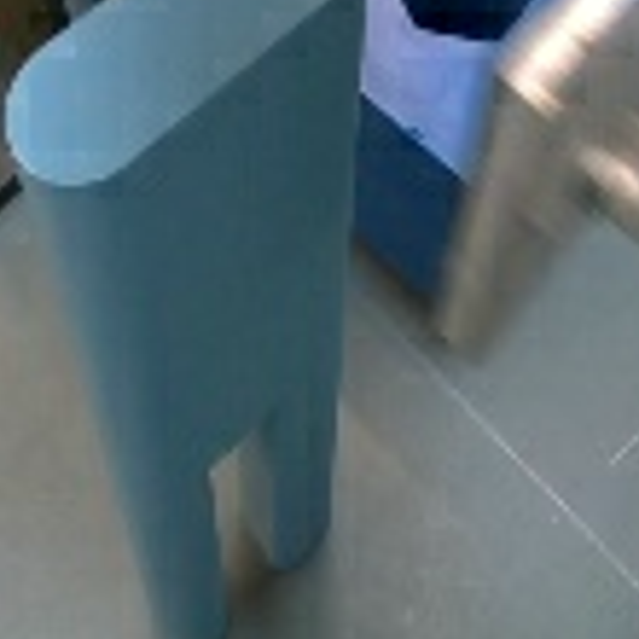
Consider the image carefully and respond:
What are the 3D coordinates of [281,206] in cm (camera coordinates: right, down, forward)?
(-0.6, -1.3, 14.1)

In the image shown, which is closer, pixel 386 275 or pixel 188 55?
pixel 188 55

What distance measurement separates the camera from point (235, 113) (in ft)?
0.392

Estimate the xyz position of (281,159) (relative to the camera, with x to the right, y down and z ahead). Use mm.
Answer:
(-6, -18, 134)

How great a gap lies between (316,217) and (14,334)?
0.153m

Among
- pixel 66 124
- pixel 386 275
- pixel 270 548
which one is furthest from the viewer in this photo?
pixel 386 275

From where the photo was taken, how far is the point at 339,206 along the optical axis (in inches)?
6.14

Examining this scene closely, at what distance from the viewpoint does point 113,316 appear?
0.418 feet

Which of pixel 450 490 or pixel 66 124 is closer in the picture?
pixel 66 124

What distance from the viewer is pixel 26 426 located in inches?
10.24

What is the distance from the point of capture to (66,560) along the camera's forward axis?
0.245 metres

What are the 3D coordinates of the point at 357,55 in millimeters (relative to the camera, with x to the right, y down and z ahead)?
(5, -29, 134)

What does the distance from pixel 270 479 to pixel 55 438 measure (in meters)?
0.081

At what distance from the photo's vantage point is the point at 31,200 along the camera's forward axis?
0.373 feet

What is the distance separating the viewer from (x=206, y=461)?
173 mm

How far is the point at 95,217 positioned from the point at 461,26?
21.7 centimetres

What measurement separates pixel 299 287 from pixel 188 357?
0.081ft

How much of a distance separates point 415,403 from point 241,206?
144 mm

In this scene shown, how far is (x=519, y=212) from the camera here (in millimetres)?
110

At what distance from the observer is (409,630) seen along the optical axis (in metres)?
0.241

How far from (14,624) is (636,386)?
18.2 centimetres

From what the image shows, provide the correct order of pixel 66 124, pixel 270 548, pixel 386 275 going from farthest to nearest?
1. pixel 386 275
2. pixel 270 548
3. pixel 66 124
